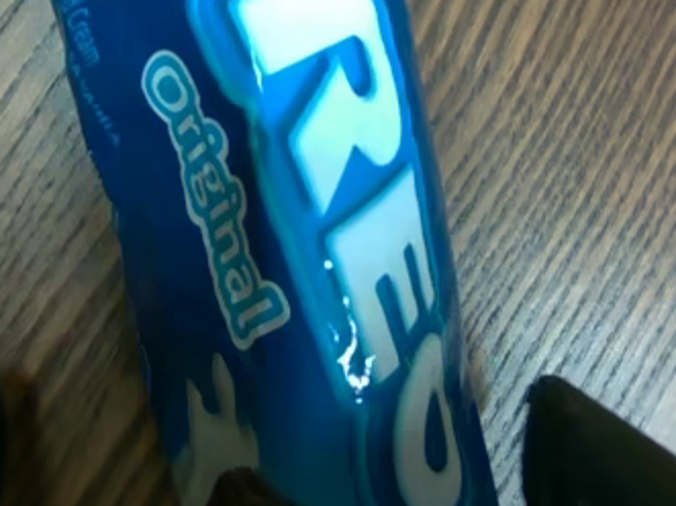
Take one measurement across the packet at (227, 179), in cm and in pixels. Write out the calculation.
Real size ≈ 3.9 cm
Opposite edges: (109, 197), (429, 149)
Size in pixels = √((429 − 109)² + (197 − 149)²) = 324 px
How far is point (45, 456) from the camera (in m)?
0.103
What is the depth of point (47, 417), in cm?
10.3
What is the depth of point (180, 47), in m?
0.066
